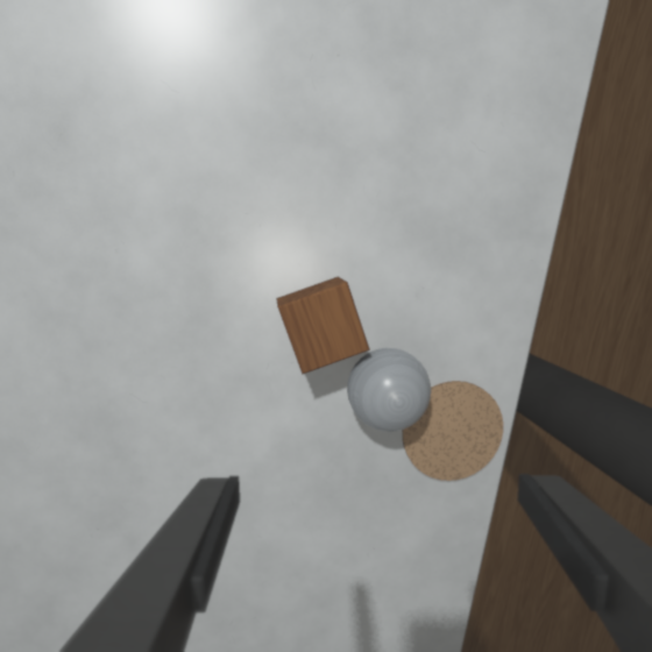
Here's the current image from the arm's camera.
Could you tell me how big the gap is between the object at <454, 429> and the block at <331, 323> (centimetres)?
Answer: 7.4 cm
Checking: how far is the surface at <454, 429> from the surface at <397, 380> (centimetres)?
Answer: 10.5 cm
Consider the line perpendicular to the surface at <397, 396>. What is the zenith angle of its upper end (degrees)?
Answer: 9 degrees
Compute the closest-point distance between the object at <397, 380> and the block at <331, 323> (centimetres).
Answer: 0.8 cm
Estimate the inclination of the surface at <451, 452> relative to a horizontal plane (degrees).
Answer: 0 degrees
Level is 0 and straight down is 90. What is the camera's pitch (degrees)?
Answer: 78 degrees
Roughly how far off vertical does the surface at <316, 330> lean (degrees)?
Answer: 90 degrees
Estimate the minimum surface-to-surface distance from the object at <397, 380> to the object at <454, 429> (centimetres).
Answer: 1.4 cm
